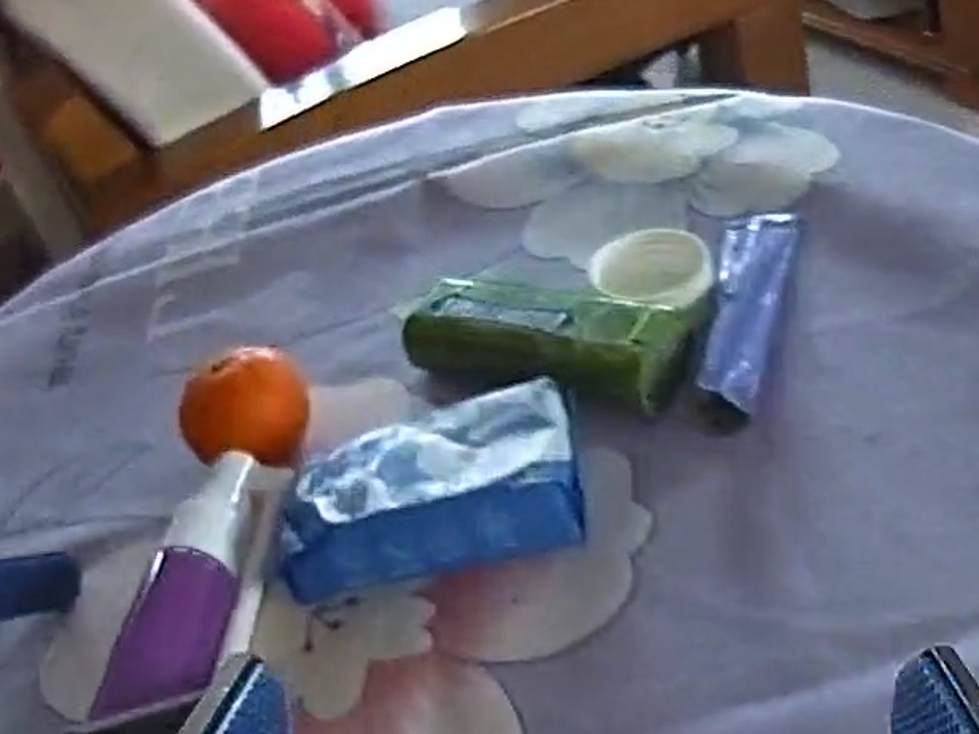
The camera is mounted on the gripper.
Please report the distance between the lens and the blue wrapper located at (464,486). In centimeters, please. Roughly is fine. -> 22 cm
Compute the real length of the blue wrapper located at (464,486). In centimeters, please. Roughly is fine. -> 7 cm
